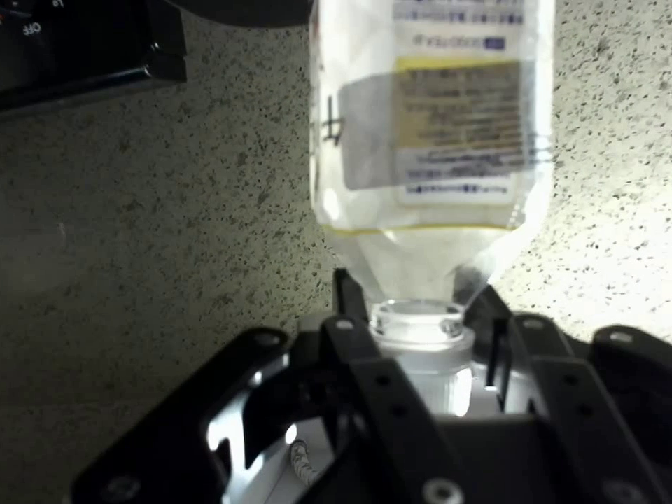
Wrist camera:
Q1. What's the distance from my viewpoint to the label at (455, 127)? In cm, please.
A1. The label at (455, 127) sits about 13.5 centimeters away.

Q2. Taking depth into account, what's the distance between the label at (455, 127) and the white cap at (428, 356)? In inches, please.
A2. Best guess: 2.5 inches.

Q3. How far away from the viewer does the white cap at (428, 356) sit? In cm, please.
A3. The depth is 14.8 centimeters.

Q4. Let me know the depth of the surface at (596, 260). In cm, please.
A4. Somewhere near 37.8 centimeters.

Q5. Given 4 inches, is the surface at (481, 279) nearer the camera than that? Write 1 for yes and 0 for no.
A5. 0

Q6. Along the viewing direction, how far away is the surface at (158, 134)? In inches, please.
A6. The camera is 17.2 inches from the surface at (158, 134).

